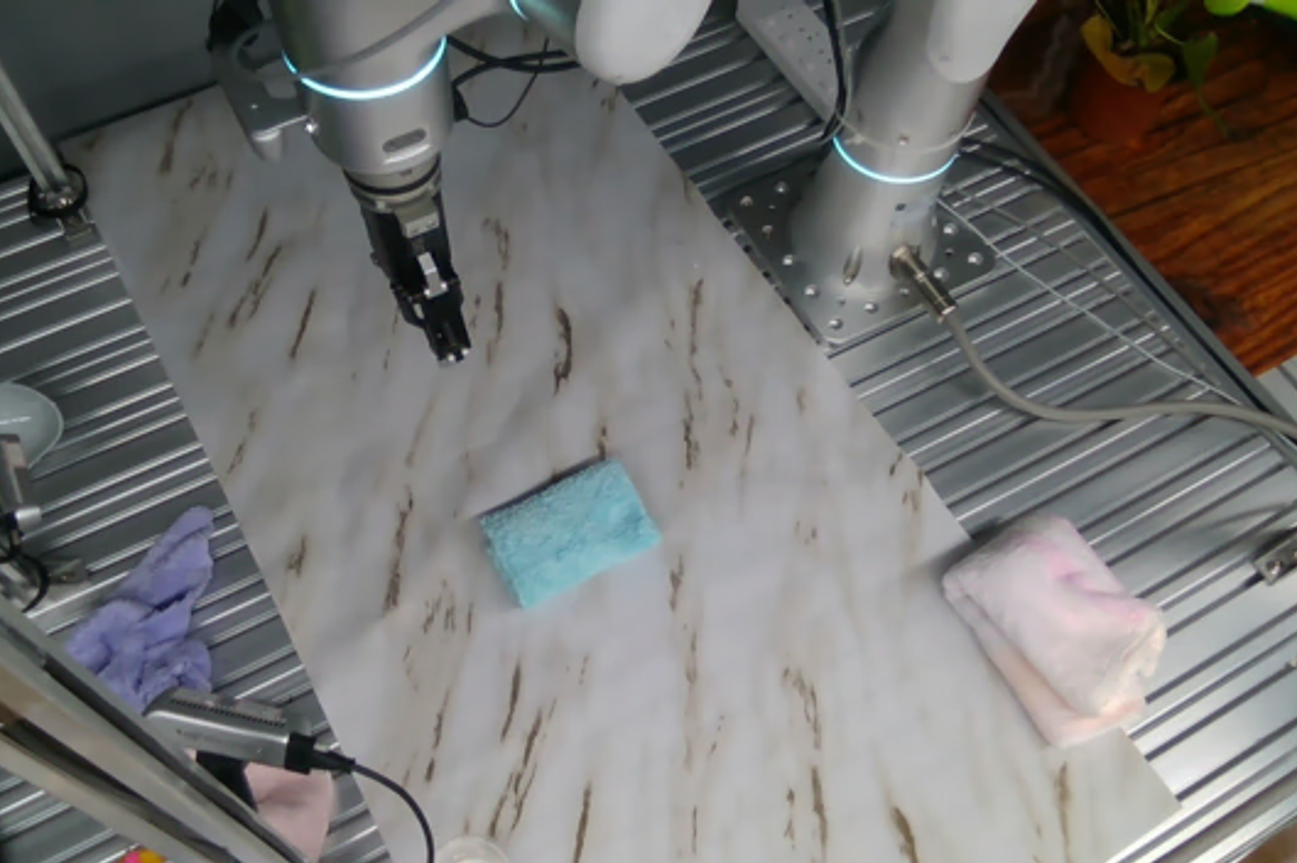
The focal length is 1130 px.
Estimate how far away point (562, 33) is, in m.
0.64
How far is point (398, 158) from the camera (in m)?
0.73
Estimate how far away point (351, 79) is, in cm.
66.8
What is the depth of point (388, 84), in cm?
67.7
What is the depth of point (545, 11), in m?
0.64
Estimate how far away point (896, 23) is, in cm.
95.3
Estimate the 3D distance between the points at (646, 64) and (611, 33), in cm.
4.0
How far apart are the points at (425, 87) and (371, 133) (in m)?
0.04
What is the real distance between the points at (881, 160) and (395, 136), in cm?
53.0
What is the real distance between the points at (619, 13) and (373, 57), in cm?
14.9
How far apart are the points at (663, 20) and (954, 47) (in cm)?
40.0
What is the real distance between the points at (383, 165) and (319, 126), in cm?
4.6
